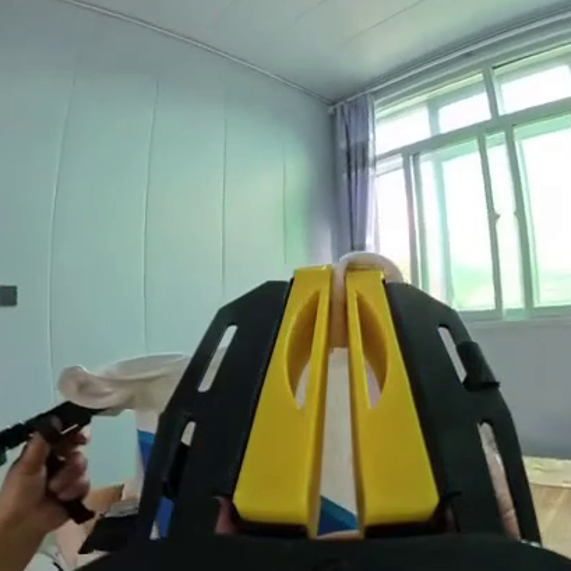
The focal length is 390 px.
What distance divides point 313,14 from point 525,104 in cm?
174.4

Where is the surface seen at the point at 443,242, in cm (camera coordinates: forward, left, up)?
(305.5, -130.5, 36.5)

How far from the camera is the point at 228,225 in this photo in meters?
2.95

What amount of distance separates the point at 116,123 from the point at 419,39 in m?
2.37

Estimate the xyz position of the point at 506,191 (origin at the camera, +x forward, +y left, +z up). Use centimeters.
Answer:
(258.0, -164.3, 71.5)

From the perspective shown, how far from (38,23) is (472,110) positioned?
340.2 cm

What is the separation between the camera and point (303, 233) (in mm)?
3382

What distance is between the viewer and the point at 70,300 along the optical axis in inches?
87.59

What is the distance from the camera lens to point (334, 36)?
2.71m

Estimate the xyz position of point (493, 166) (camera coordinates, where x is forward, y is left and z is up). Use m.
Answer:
(2.661, -1.591, 0.933)

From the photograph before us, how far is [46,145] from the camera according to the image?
2.17m

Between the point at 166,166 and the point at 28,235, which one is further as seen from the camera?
the point at 166,166

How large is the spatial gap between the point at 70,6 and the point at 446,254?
3537 millimetres

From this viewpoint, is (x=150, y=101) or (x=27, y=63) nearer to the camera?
(x=27, y=63)

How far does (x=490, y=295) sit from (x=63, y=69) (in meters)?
3.48

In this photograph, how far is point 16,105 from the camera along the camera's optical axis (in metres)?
2.05

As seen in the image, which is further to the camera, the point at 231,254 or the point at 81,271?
the point at 231,254

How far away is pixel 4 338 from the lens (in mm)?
1962

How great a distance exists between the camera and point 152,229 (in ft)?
8.49

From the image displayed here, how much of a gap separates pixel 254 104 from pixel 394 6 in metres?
1.41

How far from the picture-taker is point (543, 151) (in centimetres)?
235.9
